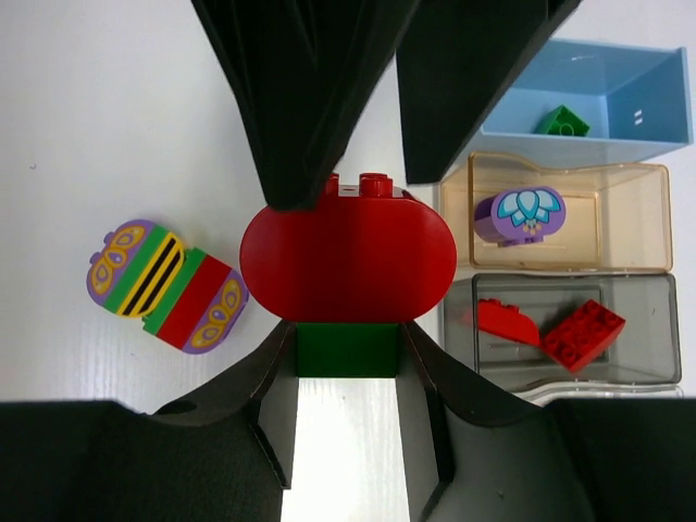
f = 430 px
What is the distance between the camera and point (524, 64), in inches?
5.5 inches.

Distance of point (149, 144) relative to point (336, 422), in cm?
25.0 centimetres.

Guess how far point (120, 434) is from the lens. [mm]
38 millimetres.

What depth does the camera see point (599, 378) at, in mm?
354 millimetres.

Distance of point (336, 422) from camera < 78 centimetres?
Yes.

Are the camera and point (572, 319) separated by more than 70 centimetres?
No.

